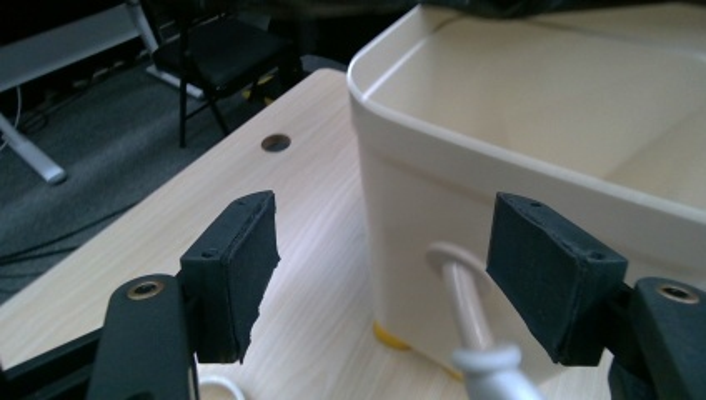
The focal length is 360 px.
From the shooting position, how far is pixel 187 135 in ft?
5.413

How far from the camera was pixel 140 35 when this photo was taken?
1.999 meters

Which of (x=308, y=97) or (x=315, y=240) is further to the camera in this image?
(x=308, y=97)

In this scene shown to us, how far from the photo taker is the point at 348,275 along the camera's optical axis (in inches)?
16.85

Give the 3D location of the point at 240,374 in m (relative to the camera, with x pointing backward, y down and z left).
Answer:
(-0.357, 0.173, 0.112)

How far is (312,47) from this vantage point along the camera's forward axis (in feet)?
5.895

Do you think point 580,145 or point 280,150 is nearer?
point 580,145

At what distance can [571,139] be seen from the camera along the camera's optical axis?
0.261 m

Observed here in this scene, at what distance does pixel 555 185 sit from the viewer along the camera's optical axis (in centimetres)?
11.4

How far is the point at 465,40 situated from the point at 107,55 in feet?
7.941

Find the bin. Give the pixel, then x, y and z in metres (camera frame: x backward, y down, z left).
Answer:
(535, 135), at (-0.274, -0.049, -0.139)

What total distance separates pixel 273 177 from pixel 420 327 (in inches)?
14.01

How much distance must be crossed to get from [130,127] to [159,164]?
35.6 cm

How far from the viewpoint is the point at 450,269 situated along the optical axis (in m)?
0.174

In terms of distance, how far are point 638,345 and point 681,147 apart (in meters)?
0.222

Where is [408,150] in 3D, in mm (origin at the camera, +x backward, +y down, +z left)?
(-140, -19, -21)

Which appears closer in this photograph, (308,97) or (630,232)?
(630,232)

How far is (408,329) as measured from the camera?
10.81 inches
